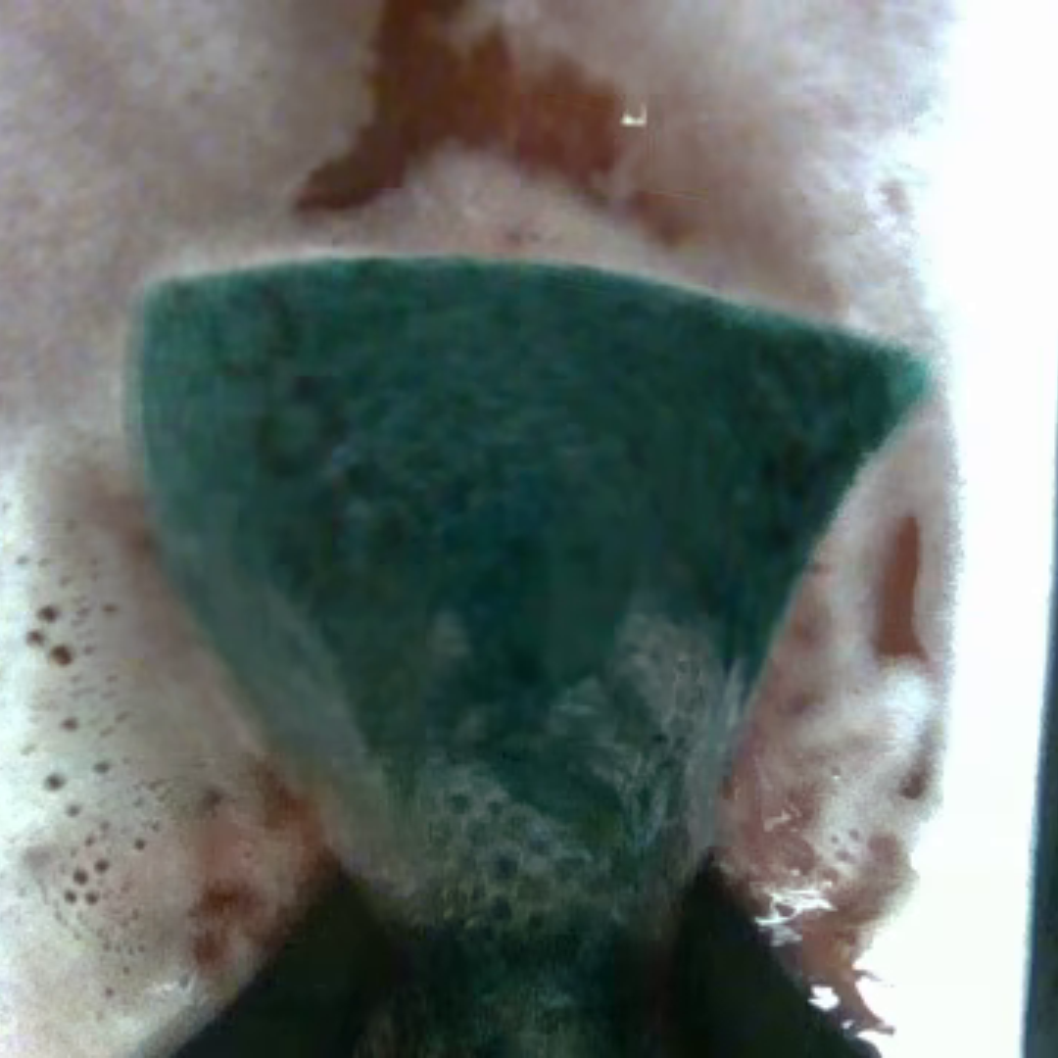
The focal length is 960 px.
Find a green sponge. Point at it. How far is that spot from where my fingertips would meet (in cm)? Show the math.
Where the fingertips would meet: pixel (517, 868), depth ≈ 9.5 cm
Green sponge: pixel (504, 465), depth ≈ 8.6 cm
Forward = object depth - fingertip depth = 8.6 - 9.5 = -0.9 cm
Right of the fingertips ≈ -0.1 cm
Down from the fingertips ≈ -4.0 cm
Distance = √(forward² + right² + down²) = √((-0.9)² + (-0.1)² + (-4.0)²) = 4.1 cm
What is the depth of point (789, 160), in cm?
10.2
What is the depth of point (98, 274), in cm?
9.6
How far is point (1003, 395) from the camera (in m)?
0.106
